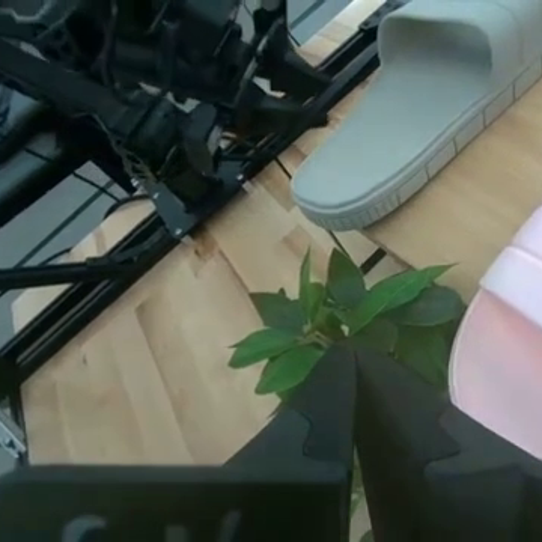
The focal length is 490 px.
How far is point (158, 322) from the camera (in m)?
0.597
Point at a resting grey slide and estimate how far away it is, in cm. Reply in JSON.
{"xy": [467, 50], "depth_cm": 28.9}
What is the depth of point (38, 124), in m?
0.877
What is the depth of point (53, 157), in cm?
87.1
